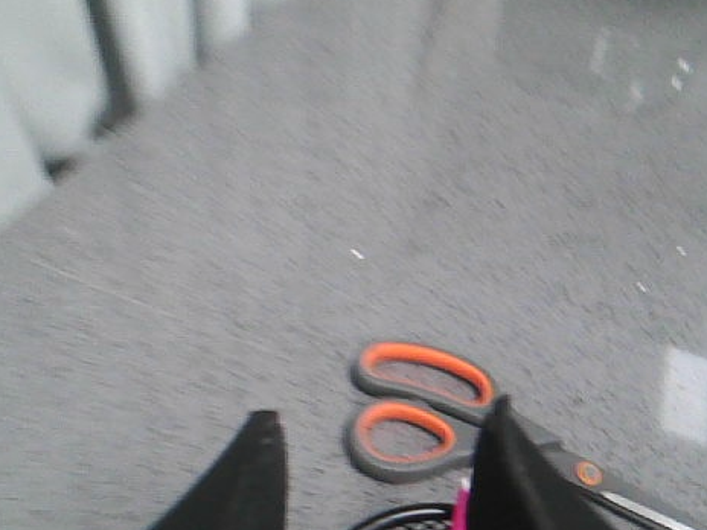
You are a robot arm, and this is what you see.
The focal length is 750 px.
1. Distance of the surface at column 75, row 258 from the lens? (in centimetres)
43.0 cm
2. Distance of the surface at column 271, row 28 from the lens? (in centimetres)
65.8 cm
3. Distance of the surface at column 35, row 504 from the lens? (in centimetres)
32.2 cm
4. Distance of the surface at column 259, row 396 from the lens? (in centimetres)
37.0 cm
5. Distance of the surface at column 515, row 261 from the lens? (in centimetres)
45.8 cm
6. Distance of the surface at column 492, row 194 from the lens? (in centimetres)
50.8 cm
